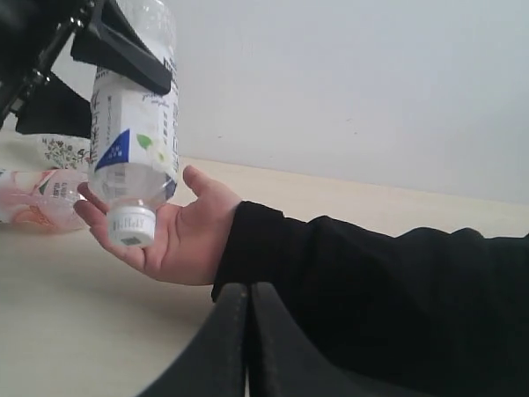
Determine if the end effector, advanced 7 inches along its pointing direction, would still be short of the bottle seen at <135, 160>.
no
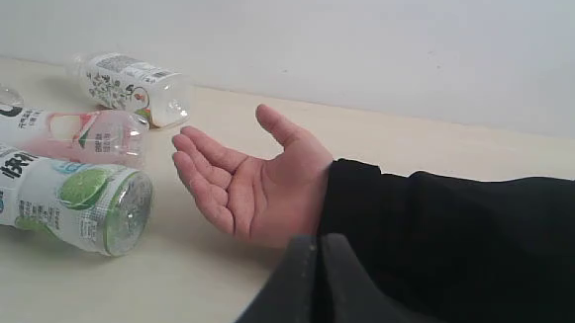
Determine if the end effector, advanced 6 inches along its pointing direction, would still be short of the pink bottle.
yes
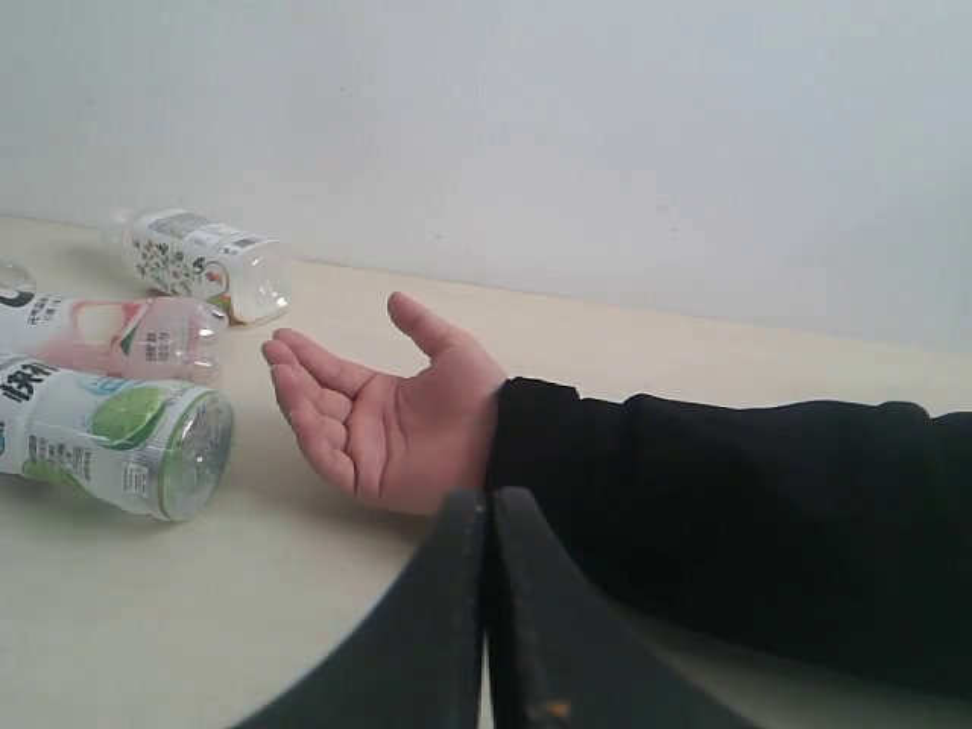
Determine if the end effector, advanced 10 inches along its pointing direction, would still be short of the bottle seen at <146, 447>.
no
